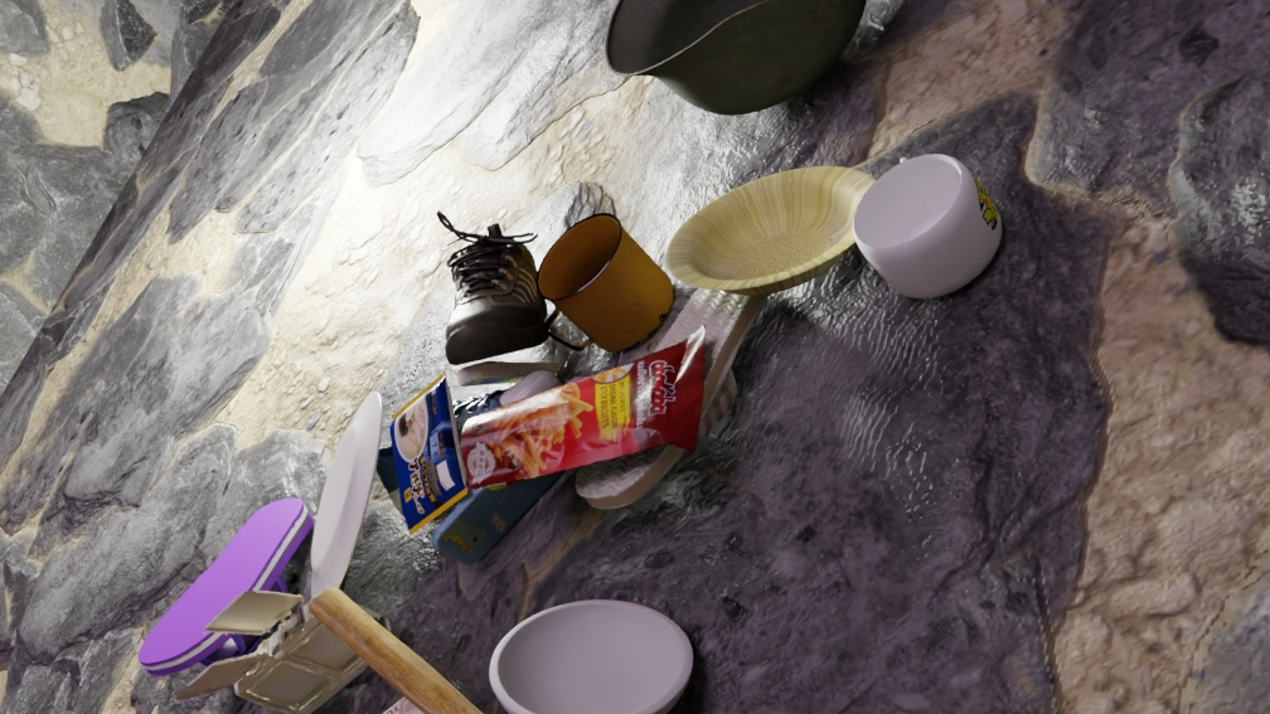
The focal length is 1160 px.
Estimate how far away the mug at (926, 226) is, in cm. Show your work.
Opposite edges: (885, 172), (972, 281)
True size across the view ≈ 10.6 cm
Size in the image = √((972 − 885)² + (281 − 172)²) = 139 px
Distance = focal length × true size / size in the image = 1160 × 10.6 / 139 = 88.5 cm
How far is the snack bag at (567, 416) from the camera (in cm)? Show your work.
Opposite edges: (465, 479), (703, 385)
True size across the view ≈ 21.2 cm
Size in the image = √((703 − 465)² + (479 − 385)²) = 256 px
Distance = focal length × true size / size in the image = 1160 × 21.2 / 256 = 96.1 cm
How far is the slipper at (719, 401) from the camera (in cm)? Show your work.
Opposite edges: (742, 295), (613, 509)
True size across the view ≈ 21.4 cm
Size in the image = √((742 − 613)² + (509 − 295)²) = 250 px
Distance = focal length × true size / size in the image = 1160 × 21.4 / 250 = 99.3 cm
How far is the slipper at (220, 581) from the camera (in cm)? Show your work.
Opposite edges: (304, 502), (150, 674)
True size across the view ≈ 26.1 cm
Size in the image = √((304 − 150)² + (674 − 502)²) = 231 px
Distance = focal length × true size / size in the image = 1160 × 26.1 / 231 = 131.1 cm
